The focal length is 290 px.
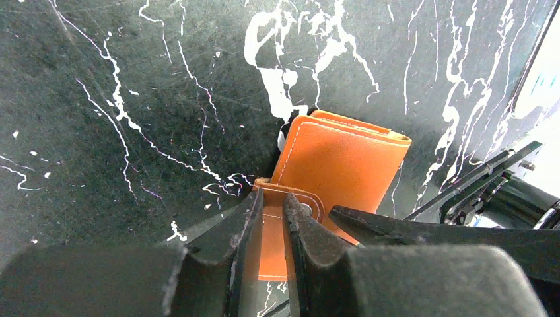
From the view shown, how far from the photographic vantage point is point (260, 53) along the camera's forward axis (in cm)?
11.6

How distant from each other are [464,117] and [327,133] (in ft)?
0.550

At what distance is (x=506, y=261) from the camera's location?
3.3cm

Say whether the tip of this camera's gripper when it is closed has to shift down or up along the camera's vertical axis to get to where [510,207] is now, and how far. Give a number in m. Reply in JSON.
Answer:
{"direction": "down", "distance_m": 0.038}

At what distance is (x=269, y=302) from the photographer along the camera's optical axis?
0.739 ft

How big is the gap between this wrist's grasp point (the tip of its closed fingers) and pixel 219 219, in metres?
0.030

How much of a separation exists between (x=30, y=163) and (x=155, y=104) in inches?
1.75

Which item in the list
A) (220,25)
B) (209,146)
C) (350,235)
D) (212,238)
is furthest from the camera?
(350,235)

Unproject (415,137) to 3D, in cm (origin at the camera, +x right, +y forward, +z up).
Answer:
(10.5, 21.3, 1.8)

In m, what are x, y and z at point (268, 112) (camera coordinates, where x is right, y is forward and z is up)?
(-0.003, 0.133, 0.023)

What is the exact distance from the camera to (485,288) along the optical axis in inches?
1.21

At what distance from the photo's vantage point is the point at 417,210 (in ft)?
0.944

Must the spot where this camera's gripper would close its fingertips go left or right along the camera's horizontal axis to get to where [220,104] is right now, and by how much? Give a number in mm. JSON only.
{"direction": "left", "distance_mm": 20}

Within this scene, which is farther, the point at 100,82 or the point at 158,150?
the point at 158,150

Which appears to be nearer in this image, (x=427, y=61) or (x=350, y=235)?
(x=350, y=235)

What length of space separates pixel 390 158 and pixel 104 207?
14.2 cm

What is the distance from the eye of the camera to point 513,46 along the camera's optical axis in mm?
222

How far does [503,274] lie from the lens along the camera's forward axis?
0.104 ft

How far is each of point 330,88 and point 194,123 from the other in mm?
71

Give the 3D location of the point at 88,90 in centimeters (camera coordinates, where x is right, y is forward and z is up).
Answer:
(-6.1, 9.2, 2.3)

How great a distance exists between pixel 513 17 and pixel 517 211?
0.781 feet

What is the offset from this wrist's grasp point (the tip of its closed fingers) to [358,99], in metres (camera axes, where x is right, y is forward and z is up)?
(0.049, 0.011, 0.052)

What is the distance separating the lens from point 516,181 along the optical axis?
1.137 feet

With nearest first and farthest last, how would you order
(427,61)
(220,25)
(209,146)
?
(220,25), (209,146), (427,61)

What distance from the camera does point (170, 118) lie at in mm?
111

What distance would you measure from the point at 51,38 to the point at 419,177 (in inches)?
10.26
